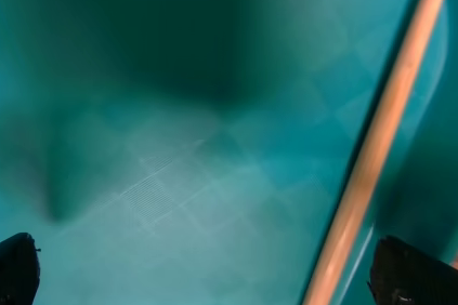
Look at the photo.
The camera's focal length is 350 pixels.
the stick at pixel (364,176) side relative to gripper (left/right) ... Right.
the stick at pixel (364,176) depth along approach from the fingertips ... 1.2 centimetres.
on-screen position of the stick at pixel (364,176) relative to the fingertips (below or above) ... Above.
